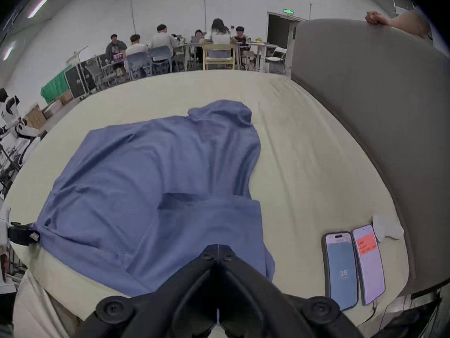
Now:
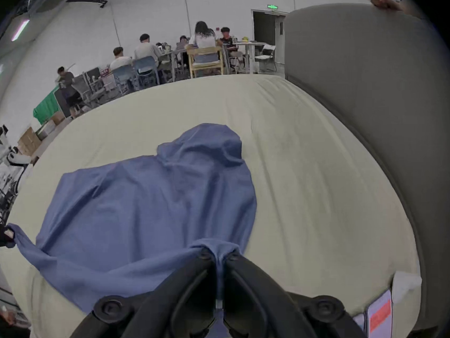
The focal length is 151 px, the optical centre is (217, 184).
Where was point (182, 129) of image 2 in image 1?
[205, 103]
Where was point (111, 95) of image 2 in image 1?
[121, 80]
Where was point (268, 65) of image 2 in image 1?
[278, 67]
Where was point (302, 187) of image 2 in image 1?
[294, 145]
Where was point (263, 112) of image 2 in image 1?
[269, 99]
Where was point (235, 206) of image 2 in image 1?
[247, 147]
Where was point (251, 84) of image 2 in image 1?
[261, 79]
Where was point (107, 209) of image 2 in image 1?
[143, 147]
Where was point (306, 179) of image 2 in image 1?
[297, 141]
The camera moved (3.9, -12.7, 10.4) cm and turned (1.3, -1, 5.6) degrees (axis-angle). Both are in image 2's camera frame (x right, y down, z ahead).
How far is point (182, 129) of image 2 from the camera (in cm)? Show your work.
In image 1: (205, 103)
Lens distortion: too large to triangulate
Estimated depth ≈ 42.9 cm
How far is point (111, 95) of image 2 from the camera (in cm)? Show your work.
In image 1: (121, 80)
Lens distortion: too large to triangulate
Estimated depth ≈ 344.9 cm
